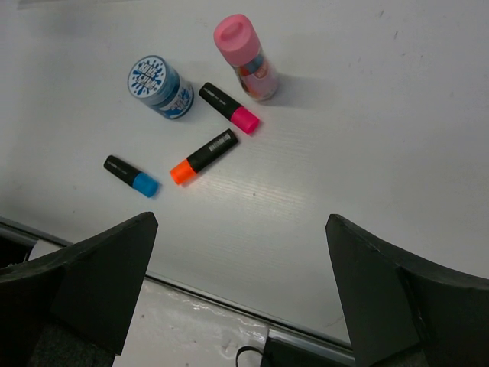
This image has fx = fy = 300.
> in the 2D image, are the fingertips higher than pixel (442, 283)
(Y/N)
Y.
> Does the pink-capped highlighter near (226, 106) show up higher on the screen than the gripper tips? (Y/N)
Y.
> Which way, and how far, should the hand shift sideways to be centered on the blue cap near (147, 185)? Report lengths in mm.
Left: 145 mm.
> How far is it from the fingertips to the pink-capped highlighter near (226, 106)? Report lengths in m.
~0.287 m.
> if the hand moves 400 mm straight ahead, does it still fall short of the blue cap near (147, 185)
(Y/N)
N.
